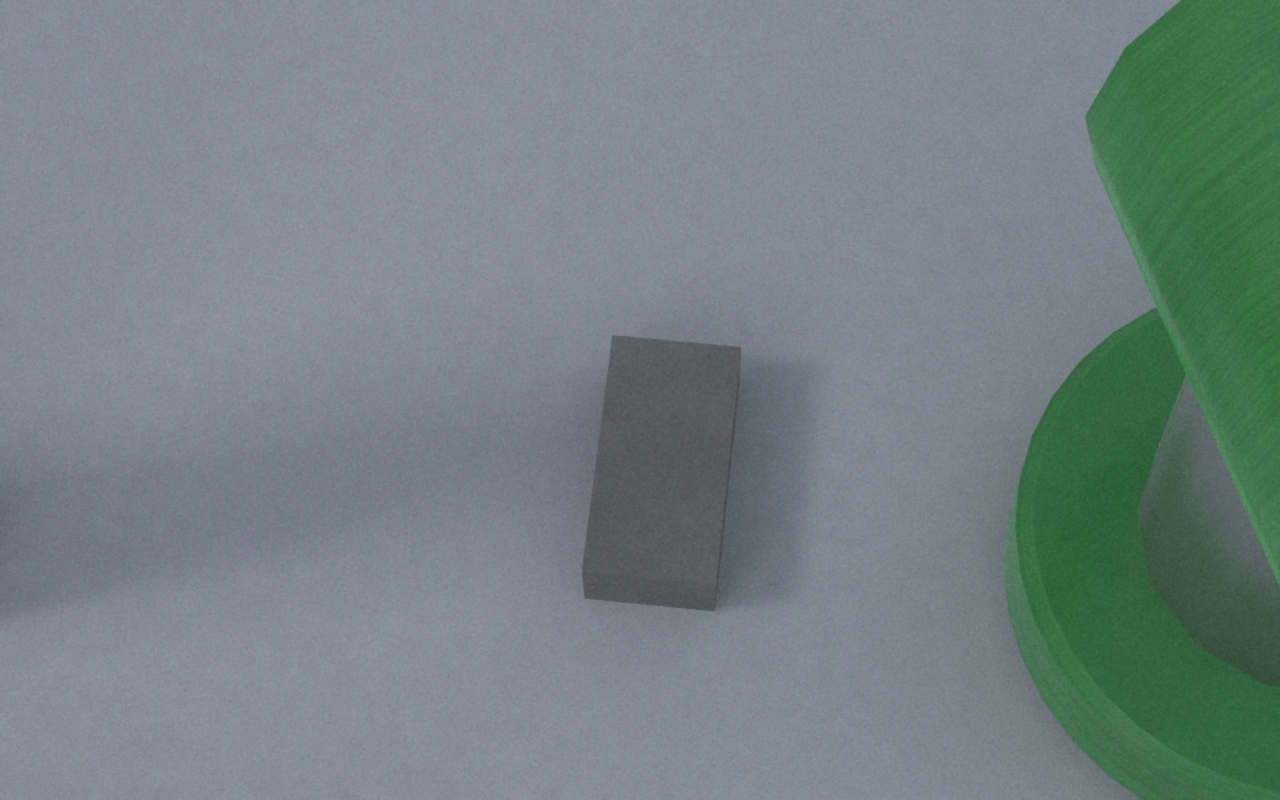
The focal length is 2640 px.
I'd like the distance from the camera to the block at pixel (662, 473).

Around 67.0 cm.

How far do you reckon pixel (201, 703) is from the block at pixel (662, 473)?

Looks like 13.0 cm.

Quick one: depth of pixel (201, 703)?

Its depth is about 66.7 cm.

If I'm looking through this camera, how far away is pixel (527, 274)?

About 71.6 cm from the camera.

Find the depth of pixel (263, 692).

Somewhere near 66.8 cm.

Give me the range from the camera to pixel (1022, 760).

Somewhere near 65.6 cm.

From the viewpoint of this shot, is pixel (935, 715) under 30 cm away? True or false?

false

